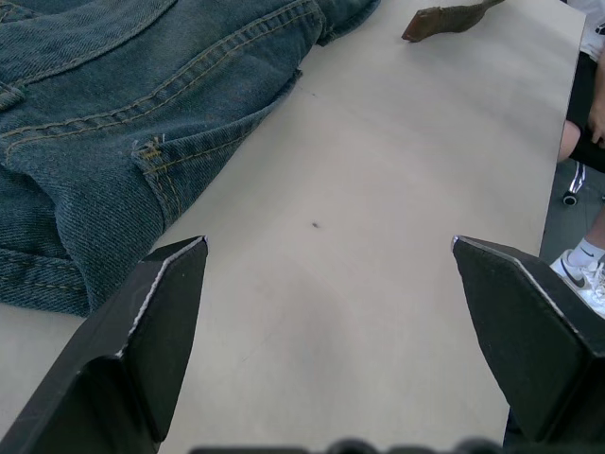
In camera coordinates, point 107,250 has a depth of 13.6 cm.
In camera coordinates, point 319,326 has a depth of 16.2 cm.
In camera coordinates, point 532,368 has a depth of 6.9 cm.
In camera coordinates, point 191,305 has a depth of 8.8 cm.
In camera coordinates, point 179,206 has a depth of 15.8 cm.
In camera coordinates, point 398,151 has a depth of 24.9 cm.
